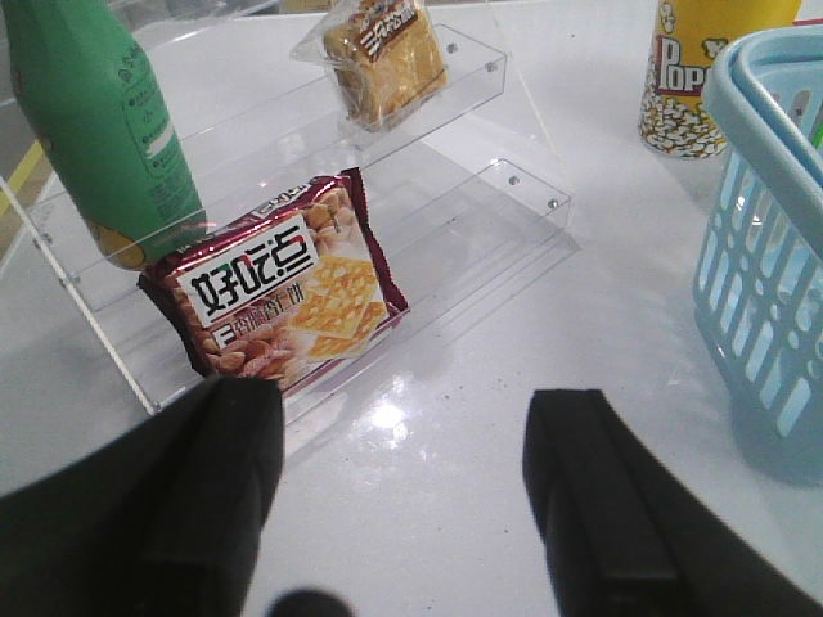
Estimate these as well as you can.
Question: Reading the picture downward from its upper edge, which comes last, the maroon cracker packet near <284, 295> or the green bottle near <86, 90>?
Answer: the maroon cracker packet

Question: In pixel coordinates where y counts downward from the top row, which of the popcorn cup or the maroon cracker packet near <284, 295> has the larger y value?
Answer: the maroon cracker packet

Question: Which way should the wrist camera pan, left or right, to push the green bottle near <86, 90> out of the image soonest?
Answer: right

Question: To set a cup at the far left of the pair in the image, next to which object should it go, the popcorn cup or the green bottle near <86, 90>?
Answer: the green bottle

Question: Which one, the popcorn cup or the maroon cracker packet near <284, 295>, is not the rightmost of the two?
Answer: the maroon cracker packet

